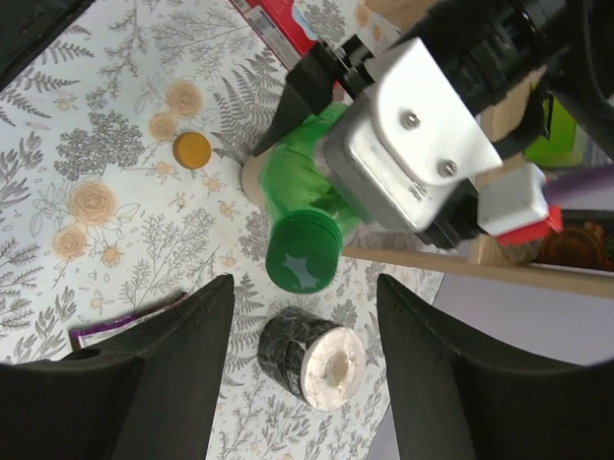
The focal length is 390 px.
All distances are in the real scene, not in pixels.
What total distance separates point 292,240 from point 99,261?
0.995 feet

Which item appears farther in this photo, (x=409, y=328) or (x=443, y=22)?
(x=443, y=22)

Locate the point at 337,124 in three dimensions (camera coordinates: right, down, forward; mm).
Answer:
(10, -34, 124)

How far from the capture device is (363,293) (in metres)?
0.631

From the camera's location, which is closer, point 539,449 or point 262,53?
point 539,449

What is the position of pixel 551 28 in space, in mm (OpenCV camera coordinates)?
(104, -86, 163)

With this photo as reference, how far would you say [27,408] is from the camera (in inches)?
1.79

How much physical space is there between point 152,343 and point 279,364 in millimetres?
405

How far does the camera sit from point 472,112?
0.609 ft

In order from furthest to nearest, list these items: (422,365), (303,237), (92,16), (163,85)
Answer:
(163,85) → (92,16) → (303,237) → (422,365)

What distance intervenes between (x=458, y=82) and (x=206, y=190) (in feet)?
1.076

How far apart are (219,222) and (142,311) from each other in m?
0.129

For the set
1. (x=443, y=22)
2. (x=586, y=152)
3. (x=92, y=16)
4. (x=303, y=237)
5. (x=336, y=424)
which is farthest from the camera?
(x=336, y=424)

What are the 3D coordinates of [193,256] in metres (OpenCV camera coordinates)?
(-0.129, 0.030, 0.441)

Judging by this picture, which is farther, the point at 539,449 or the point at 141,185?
the point at 141,185

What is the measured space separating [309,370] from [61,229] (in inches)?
11.36

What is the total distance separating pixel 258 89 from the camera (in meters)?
0.480

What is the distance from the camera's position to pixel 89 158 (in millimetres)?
367

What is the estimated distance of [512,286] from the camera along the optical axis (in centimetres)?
71.2

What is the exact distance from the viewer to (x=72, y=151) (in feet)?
1.174

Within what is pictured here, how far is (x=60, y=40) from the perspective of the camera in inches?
13.63

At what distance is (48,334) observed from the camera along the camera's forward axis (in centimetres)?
35.5

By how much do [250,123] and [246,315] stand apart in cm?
24.0
